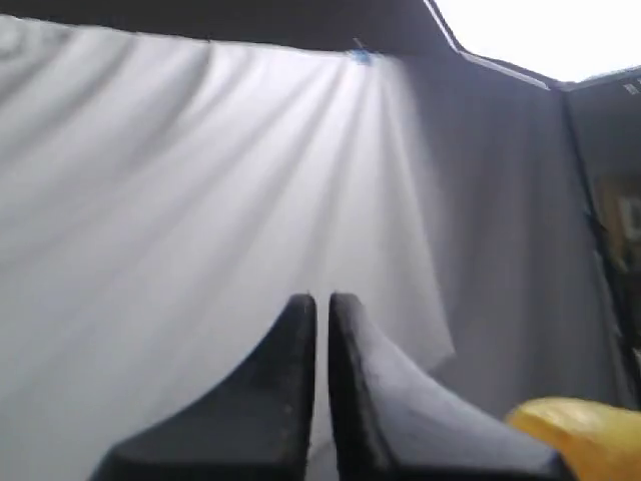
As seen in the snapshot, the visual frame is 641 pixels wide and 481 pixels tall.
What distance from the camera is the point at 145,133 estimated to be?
2.619 ft

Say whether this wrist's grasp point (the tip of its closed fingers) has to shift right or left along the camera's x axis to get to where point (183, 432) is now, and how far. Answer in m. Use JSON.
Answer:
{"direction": "left", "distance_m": 0.018}

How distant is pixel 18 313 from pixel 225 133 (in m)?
0.42

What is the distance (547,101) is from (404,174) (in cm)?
37.8

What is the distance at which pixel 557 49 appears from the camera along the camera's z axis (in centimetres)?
92.0

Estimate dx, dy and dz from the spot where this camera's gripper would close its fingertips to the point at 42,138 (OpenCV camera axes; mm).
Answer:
(-403, -147, 605)

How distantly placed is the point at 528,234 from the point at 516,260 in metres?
0.06

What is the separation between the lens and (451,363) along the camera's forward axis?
3.203 ft

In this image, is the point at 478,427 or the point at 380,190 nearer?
the point at 478,427

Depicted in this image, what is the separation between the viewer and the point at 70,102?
740 millimetres

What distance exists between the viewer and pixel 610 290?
1081 mm

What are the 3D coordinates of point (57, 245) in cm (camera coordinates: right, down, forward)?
(-39.4, 4.0, 75.1)

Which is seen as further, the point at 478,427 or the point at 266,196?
the point at 266,196

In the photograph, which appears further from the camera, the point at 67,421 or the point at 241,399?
the point at 67,421

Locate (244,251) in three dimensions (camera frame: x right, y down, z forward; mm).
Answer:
(-133, 59, 888)

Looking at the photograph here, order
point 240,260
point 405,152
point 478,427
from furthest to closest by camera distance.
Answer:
point 405,152 > point 240,260 > point 478,427

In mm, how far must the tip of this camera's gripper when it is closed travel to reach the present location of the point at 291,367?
30

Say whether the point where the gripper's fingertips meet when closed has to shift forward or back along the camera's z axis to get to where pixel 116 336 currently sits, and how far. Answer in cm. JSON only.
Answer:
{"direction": "forward", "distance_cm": 65.5}

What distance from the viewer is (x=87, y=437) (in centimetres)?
75.2

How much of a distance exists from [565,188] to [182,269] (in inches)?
32.00

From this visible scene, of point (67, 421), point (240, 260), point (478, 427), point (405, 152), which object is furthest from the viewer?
point (405, 152)

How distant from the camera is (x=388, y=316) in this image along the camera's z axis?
95.4 centimetres

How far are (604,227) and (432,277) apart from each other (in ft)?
1.35

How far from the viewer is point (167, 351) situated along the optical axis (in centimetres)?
80.7

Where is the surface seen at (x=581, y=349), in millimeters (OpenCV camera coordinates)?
(561, 280, 1064)

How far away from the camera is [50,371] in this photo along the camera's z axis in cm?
74.2

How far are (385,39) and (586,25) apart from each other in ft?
1.72
